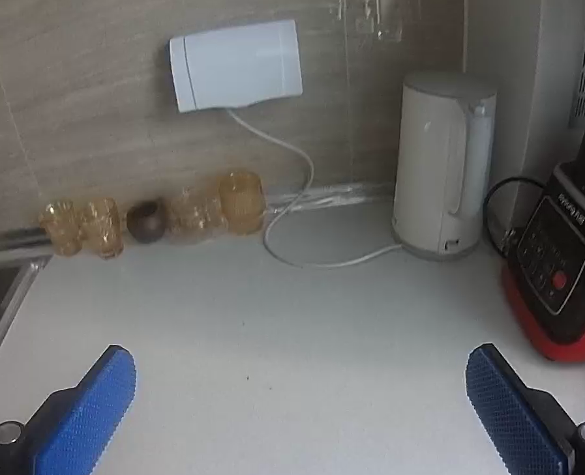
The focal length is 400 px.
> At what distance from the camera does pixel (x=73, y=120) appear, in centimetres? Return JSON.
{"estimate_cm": 59.9}
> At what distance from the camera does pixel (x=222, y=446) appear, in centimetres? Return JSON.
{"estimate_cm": 37.7}
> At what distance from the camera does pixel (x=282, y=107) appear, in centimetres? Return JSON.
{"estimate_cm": 62.5}
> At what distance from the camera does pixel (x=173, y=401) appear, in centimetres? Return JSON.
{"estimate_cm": 42.7}
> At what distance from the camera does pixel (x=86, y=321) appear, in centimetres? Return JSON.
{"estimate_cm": 54.1}
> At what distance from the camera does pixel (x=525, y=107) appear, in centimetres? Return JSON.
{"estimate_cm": 45.1}
